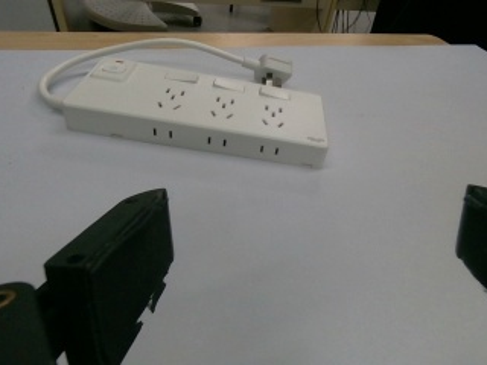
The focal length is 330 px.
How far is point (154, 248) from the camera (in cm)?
8.0
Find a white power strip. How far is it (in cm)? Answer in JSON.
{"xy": [155, 104], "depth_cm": 27.4}
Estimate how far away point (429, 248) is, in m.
0.251
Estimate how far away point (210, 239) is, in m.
0.220
